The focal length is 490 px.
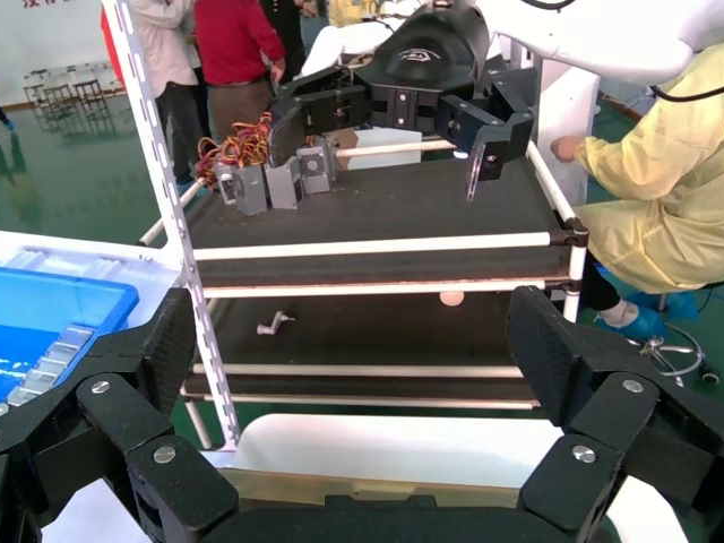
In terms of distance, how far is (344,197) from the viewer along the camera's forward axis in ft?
4.94

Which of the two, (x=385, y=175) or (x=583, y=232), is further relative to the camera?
(x=385, y=175)

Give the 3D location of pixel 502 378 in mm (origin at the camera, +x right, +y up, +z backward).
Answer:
(388, -299, -1402)

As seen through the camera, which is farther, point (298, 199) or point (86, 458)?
point (298, 199)

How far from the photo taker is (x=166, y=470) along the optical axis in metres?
0.08

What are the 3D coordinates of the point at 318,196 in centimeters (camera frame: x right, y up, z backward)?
(-13.9, 23.4, -153.4)

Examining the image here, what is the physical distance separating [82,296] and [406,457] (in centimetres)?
49.1

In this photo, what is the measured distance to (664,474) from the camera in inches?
4.09

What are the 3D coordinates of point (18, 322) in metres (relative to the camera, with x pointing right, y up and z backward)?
(-0.395, -0.059, -0.531)

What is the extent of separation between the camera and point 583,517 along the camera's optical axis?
74 mm

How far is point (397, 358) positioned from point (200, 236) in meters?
0.66

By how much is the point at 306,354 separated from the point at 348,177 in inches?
24.41

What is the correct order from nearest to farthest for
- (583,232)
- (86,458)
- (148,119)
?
(86,458) < (148,119) < (583,232)

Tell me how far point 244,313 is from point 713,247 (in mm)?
1271

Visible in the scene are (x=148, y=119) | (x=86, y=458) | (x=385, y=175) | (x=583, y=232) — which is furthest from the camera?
(x=385, y=175)

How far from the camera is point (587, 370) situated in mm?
118

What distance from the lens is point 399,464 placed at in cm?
71.2

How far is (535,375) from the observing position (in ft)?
0.47

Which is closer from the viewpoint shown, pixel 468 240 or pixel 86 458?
pixel 86 458

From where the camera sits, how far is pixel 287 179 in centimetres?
144.8

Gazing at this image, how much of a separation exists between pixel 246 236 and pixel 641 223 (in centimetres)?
102.7

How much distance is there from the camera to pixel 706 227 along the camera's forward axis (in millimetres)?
1199

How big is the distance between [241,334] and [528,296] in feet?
4.71
